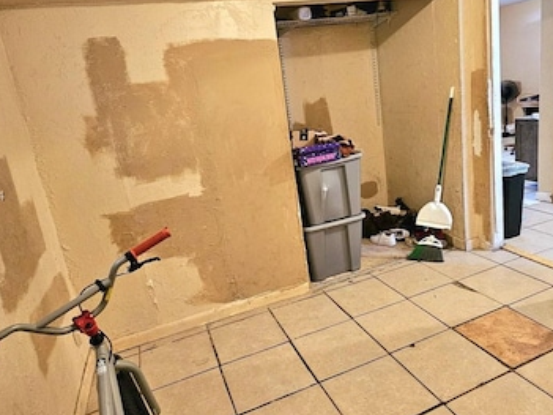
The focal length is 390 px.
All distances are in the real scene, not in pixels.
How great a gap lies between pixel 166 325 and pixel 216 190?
891mm

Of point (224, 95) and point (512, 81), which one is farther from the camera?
point (512, 81)

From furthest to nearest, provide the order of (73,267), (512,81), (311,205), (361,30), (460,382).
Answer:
(512,81)
(361,30)
(311,205)
(73,267)
(460,382)

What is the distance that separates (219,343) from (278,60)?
1.70 metres

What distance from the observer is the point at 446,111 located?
275 centimetres

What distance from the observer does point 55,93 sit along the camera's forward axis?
2.07 meters

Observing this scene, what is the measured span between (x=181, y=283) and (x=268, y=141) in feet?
3.37

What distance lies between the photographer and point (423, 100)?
9.73 feet

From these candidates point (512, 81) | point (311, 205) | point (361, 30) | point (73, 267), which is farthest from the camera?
point (512, 81)

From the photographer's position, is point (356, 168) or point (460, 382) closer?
point (460, 382)

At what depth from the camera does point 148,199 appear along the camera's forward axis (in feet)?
7.53

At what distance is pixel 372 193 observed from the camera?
3.70 metres

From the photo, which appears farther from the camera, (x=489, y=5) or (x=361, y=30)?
(x=361, y=30)

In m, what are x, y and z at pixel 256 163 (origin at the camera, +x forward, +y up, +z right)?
(2.43, 0.28, -0.11)

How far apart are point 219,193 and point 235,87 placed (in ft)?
2.09

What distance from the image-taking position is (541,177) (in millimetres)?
3772

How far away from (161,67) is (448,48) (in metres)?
1.94

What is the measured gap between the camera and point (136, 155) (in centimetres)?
223

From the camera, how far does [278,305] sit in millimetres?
2601

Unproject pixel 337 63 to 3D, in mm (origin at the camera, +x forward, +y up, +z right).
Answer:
(3354, 1277, 566)

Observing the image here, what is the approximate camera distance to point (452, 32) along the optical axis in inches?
101

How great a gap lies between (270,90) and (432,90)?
134cm

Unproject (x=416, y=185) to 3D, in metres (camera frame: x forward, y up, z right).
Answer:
(3.32, 0.20, 1.26)
